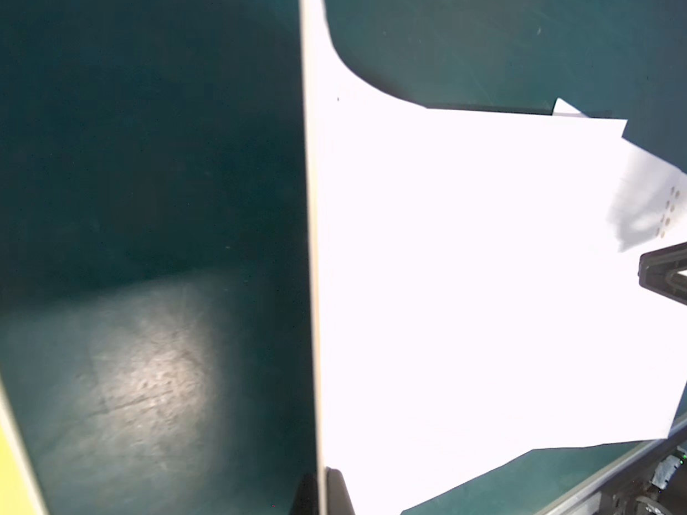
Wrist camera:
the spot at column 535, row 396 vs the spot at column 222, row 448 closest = spot at column 222, row 448
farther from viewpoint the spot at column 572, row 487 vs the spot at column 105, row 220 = spot at column 572, row 487
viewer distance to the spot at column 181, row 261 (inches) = 5.3
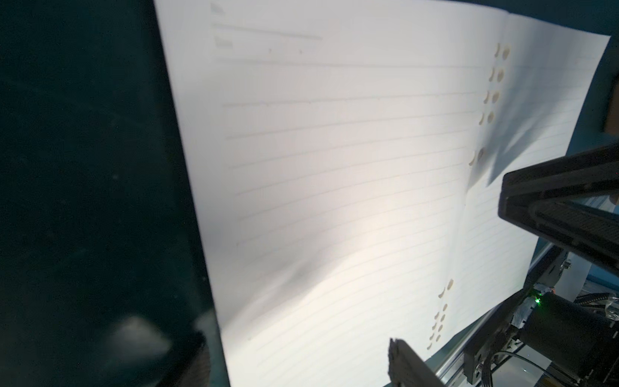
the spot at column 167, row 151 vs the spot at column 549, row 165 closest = spot at column 167, row 151
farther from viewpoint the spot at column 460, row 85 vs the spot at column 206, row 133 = spot at column 460, row 85
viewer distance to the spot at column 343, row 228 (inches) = 4.3
